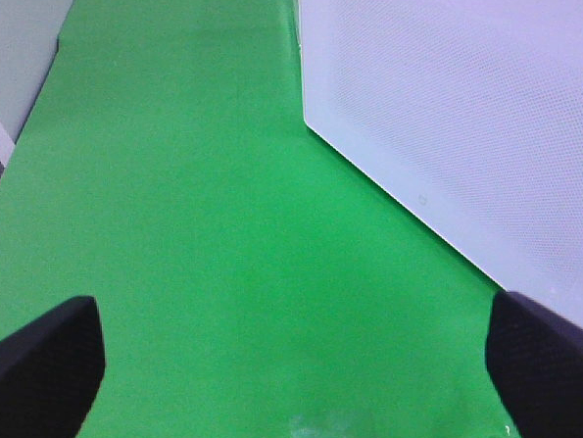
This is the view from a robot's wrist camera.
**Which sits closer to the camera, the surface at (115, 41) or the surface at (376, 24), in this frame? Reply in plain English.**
Looking at the surface at (115, 41) and the surface at (376, 24), the camera sits closer to the surface at (376, 24).

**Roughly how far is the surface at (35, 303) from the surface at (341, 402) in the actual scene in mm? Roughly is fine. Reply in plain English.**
The surface at (35, 303) and the surface at (341, 402) are 279 mm apart.

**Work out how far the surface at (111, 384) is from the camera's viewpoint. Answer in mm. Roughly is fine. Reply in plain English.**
The surface at (111, 384) is at a depth of 383 mm.

